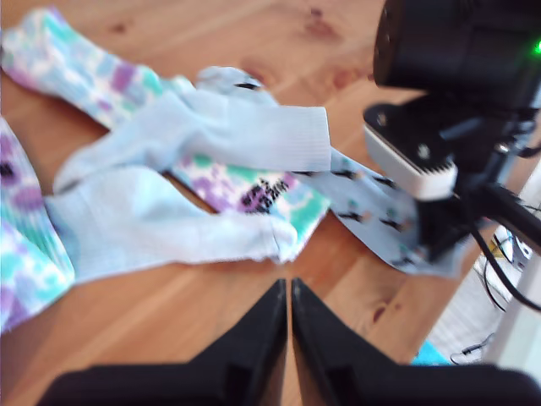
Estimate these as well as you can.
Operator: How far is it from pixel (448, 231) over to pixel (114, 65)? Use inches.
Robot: Around 11.4 in.
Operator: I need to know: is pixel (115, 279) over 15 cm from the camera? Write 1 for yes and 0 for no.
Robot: 1
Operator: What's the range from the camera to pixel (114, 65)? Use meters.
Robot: Around 0.298 m.
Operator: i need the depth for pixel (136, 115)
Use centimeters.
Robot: Around 30.2 cm.
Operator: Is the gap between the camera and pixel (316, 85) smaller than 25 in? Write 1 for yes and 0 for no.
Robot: 1
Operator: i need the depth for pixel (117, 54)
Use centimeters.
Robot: Around 35.5 cm.
